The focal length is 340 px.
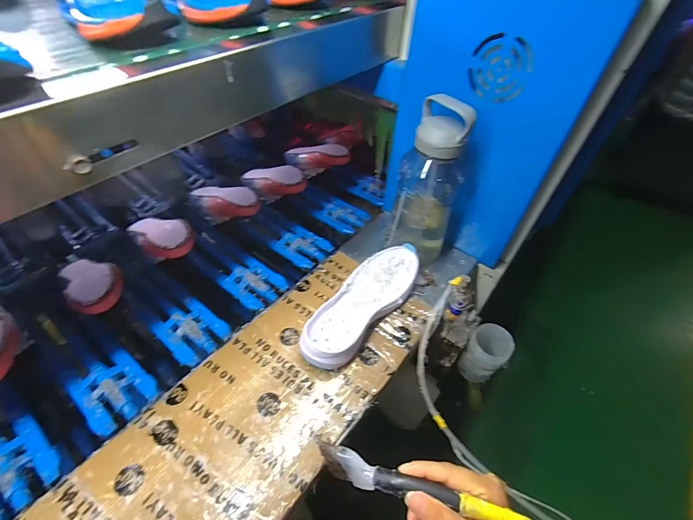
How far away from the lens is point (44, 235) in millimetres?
740

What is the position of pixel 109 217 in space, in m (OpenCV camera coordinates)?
(-0.551, -0.099, 0.798)

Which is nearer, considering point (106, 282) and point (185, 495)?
point (185, 495)

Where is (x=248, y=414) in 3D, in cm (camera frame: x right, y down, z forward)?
(-13.9, 21.9, 48.8)

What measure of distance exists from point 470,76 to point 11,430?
0.859 m

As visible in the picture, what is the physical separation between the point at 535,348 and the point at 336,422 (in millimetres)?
1661

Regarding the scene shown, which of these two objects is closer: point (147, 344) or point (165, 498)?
point (165, 498)

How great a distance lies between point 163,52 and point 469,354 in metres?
0.673

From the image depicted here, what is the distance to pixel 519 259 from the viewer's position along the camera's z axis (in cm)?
173.3

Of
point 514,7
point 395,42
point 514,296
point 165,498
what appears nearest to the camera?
point 165,498

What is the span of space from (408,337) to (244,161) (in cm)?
71.4

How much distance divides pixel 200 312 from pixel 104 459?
26.2cm

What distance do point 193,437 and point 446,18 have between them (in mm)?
707

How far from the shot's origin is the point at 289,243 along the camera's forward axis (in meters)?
0.781

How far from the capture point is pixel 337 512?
3.467 feet

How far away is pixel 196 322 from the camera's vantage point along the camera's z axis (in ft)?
2.031

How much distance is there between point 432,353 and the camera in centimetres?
74.0

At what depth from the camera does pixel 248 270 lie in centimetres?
71.5

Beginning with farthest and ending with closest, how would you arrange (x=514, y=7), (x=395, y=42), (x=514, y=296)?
1. (x=514, y=296)
2. (x=395, y=42)
3. (x=514, y=7)

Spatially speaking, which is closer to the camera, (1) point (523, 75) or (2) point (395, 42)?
(1) point (523, 75)

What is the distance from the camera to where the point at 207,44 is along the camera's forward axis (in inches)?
15.65

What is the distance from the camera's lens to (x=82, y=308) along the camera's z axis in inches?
20.15

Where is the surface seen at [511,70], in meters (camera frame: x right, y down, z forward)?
(0.241, -0.276, 0.501)
